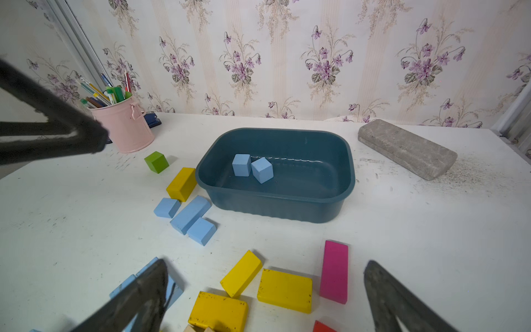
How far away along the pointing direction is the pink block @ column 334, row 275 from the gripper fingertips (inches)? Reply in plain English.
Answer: Depth-wise, along the approach, the pink block @ column 334, row 275 lies in front of the fingers by 3.2 inches.
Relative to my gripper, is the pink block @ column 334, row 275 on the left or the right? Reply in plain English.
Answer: The pink block @ column 334, row 275 lies to the gripper's right.
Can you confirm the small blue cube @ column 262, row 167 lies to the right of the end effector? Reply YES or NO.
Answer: NO
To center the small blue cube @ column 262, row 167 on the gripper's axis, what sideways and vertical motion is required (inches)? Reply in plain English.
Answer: The alignment correction needed for the small blue cube @ column 262, row 167 in the tool frame is 0.4 inches left and 2.9 inches down.
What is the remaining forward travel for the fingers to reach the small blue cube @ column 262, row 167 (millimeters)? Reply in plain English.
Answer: The along-axis distance from the fingertips to the small blue cube @ column 262, row 167 works out to 250 millimeters.
